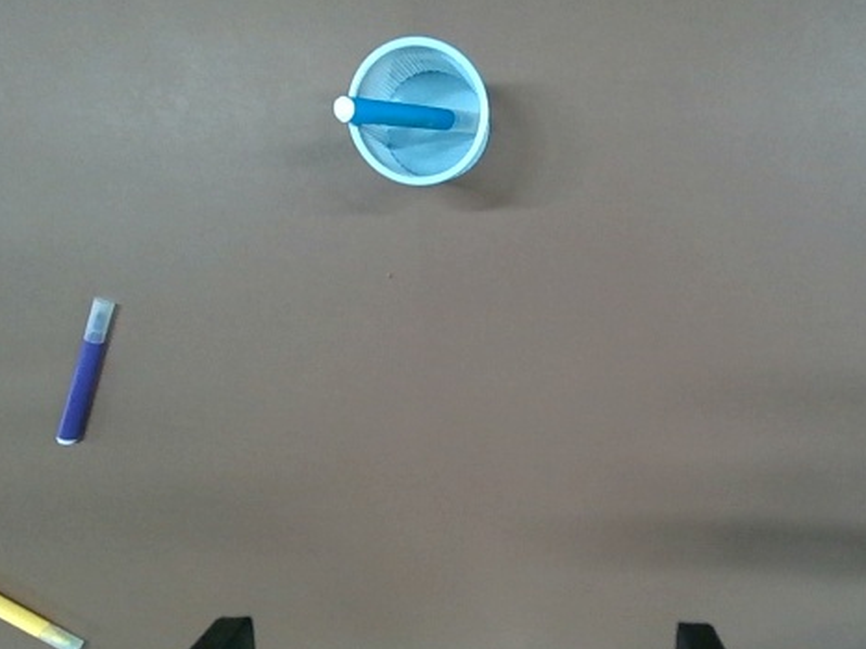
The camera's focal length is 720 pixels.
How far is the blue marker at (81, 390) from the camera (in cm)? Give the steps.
True span: about 13.0 cm
Edge pixels: (67, 444), (106, 301)
Span in the image = sqrt((106 - 67)^2 + (444 - 301)^2) = 148 px
Depth = focal length * true span / span in the image = 720 * 13.0 / 148 = 63.2 cm
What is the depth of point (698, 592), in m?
0.638
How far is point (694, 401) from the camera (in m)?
0.597
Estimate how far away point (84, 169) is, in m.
0.565
